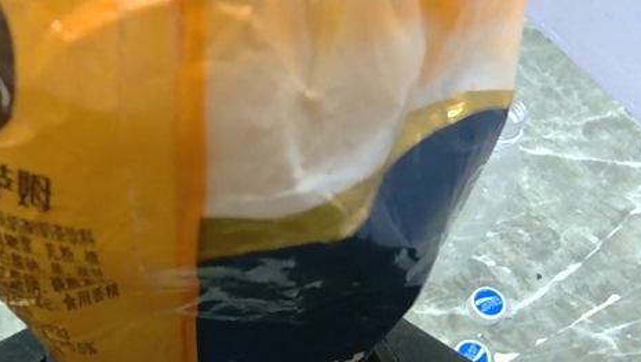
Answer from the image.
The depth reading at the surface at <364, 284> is 7 cm.
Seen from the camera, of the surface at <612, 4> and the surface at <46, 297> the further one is the surface at <612, 4>.
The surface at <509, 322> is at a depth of 53 cm.
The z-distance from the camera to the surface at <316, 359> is 8 cm.
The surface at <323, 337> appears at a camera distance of 7 cm.
